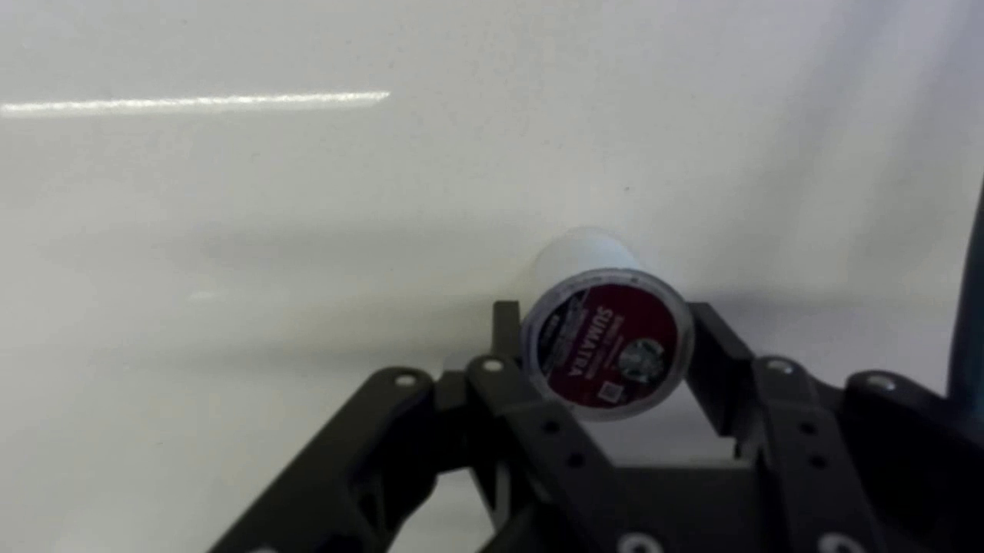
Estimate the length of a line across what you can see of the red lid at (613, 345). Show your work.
Physical size ~ 4.9 cm
Opposite edges: (538, 298), (678, 385)
Apparent size = sqrt((678 - 538)**2 + (385 - 298)**2) = 165 px
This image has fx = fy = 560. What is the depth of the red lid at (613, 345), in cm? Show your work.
Distance = focal length * physical size / apparent size = 560 * 4.9 / 165 = 16.6 cm
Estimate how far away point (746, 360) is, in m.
0.130
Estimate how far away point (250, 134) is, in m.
0.187
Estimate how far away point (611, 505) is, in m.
0.076
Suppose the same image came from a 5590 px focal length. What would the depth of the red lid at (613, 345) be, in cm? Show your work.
Distance = focal length * physical size / apparent size = 5590 * 4.9 / 165 = 166.0 cm
